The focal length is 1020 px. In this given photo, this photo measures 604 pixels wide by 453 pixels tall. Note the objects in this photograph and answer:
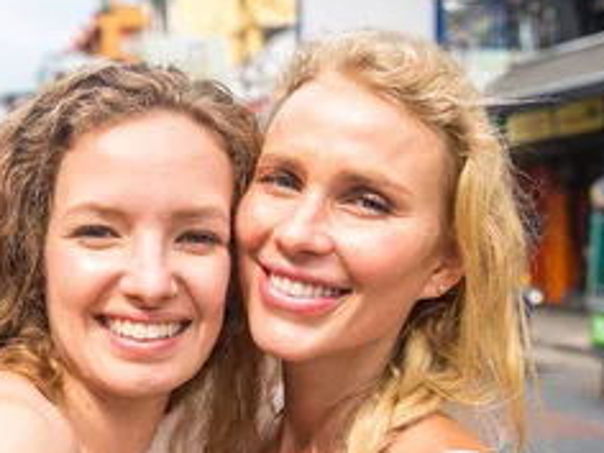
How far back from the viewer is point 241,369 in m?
2.08

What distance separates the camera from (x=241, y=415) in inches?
81.7

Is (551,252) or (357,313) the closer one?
(357,313)

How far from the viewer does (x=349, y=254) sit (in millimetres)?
1637

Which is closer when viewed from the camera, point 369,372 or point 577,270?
point 369,372

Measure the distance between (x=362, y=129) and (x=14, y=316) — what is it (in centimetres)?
65

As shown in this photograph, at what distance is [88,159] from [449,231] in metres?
0.60

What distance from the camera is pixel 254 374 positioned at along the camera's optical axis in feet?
6.83

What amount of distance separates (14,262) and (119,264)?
0.26 metres

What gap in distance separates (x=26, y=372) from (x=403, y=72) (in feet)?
2.49

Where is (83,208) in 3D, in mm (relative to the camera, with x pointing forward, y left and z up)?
(1583, 344, 29)

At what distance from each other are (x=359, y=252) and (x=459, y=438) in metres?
0.32

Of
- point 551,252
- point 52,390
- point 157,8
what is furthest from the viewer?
point 157,8

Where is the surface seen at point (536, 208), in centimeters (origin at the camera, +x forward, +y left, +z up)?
(222, -48, 3)

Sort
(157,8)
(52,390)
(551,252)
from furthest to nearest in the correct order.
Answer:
(157,8) → (551,252) → (52,390)

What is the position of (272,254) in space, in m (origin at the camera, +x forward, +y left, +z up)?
(1.69, 0.05, -0.05)

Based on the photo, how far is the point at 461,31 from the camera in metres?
24.9

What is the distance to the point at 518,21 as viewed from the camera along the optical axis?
20.6m

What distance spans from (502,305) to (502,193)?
185 millimetres

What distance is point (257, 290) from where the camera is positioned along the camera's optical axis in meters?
1.73

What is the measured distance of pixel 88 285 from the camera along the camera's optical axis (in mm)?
1558

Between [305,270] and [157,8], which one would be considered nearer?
[305,270]

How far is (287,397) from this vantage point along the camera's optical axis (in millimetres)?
1908
